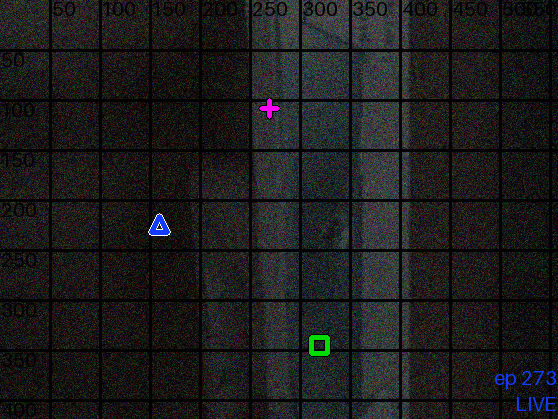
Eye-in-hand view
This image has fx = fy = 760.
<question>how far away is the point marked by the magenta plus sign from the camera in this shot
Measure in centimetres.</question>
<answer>12.6 cm</answer>
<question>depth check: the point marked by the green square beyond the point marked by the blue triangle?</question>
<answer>No</answer>
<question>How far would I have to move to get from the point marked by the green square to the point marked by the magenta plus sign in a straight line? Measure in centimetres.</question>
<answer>4.4 cm</answer>
